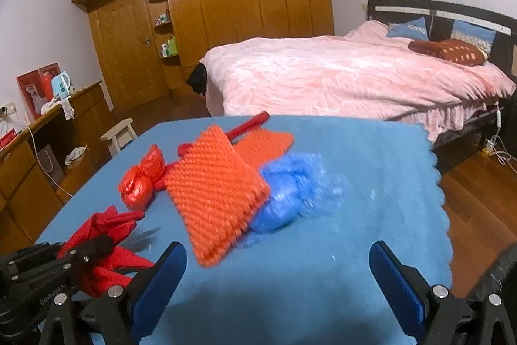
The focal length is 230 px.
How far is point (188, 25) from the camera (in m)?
2.193
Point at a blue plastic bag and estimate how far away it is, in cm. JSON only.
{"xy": [303, 190], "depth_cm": 21.3}
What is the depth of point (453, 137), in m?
0.772
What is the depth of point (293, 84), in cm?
56.7
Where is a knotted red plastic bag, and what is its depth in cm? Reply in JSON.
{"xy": [136, 190], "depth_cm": 23.8}
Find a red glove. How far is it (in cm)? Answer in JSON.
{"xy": [118, 225], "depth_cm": 17.1}
